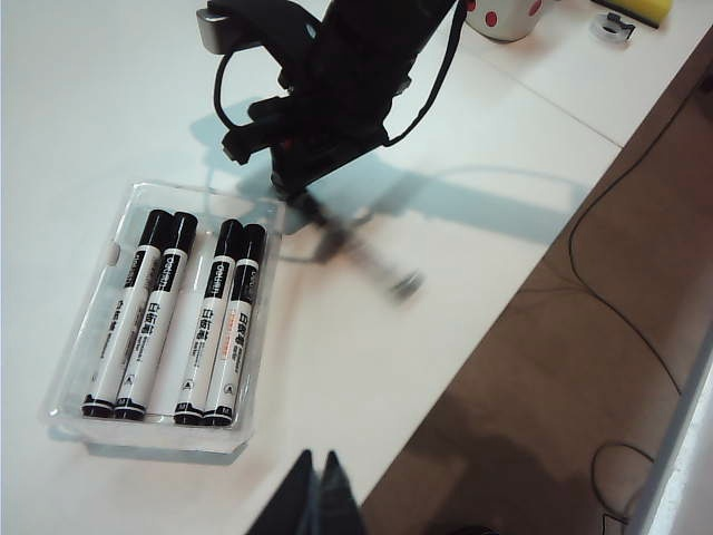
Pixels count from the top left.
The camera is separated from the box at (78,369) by 28.2 centimetres.
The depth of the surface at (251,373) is 29.5 centimetres.
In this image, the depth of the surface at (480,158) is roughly 48.1 centimetres.
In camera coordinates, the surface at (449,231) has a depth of 42.1 centimetres.
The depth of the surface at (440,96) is 52.6 centimetres.
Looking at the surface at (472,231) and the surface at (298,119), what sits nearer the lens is the surface at (298,119).
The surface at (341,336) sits 34.7 centimetres from the camera.
